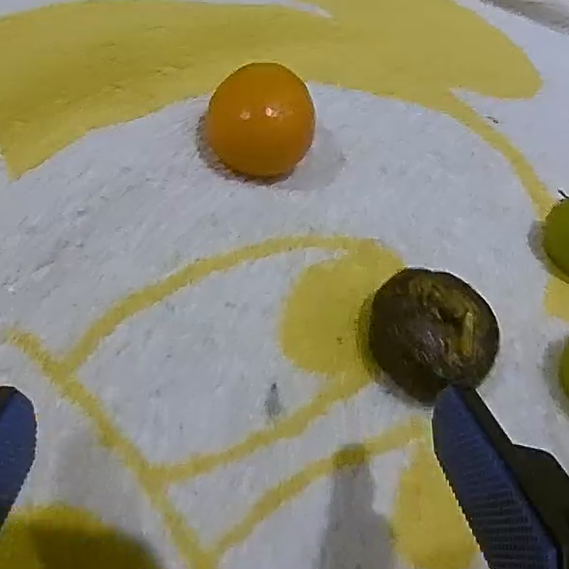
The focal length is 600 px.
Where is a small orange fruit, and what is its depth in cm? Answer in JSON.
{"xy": [258, 127], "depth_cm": 19.1}
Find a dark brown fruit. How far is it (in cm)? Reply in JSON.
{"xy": [431, 324], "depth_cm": 15.2}
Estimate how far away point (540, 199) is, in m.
0.230
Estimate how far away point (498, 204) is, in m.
0.221
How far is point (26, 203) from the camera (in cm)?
17.1
